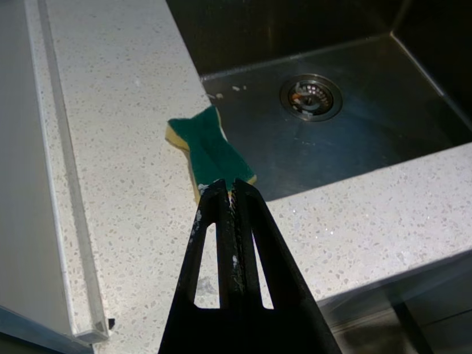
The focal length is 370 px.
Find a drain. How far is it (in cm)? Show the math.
Position in the image: (309, 93)
Edges: (280, 97), (341, 97)
Size in the image = 341 - 280 = 61 px
Real size: about 11.2 cm
Depth = focal length * real size / size in the image = 370 * 11.2 / 61 = 67.9 cm
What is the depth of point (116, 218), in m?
0.331
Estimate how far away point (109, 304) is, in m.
0.290
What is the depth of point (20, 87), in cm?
31.8
